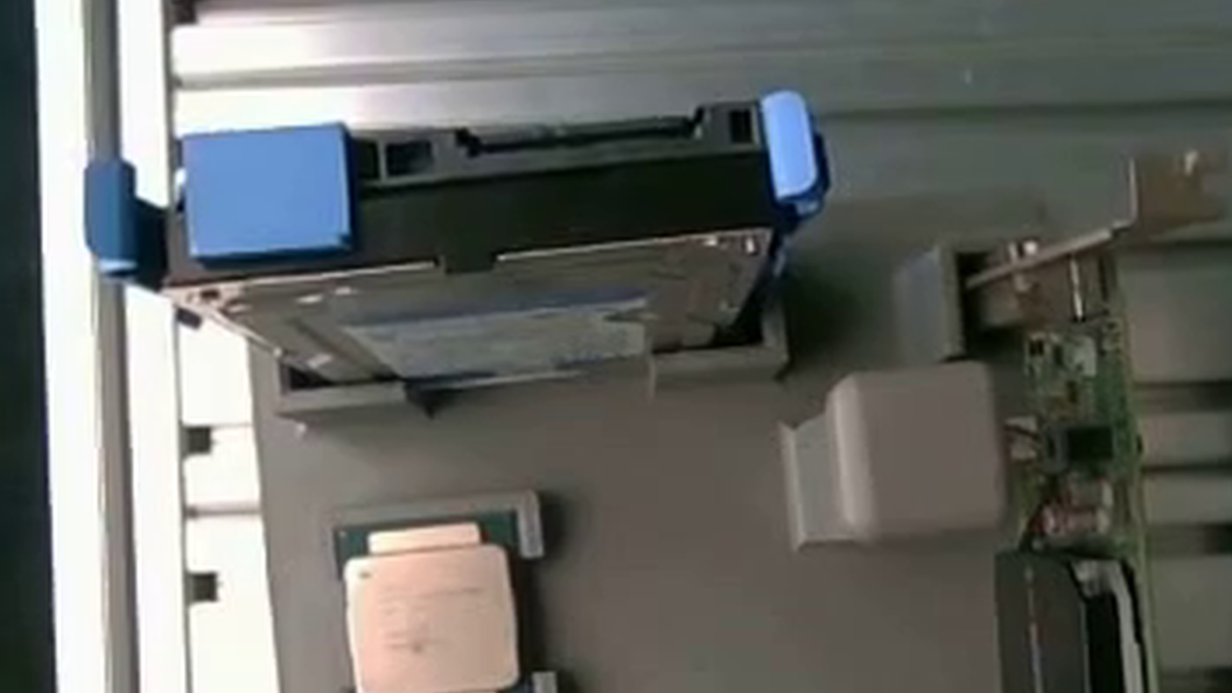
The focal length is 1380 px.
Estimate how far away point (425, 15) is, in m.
0.39
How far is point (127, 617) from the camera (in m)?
0.38
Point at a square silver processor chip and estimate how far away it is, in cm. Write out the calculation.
Position in the image: (428, 614)
Endpoints: (352, 642), (516, 624)
Size in the image = √((516 - 352)² + (642 - 624)²) = 165 px
Physical size ≈ 4.2 cm
Distance = focal length · physical size / size in the image = 1380 · 4.2 / 165 = 35.1 cm
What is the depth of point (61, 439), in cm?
37.8
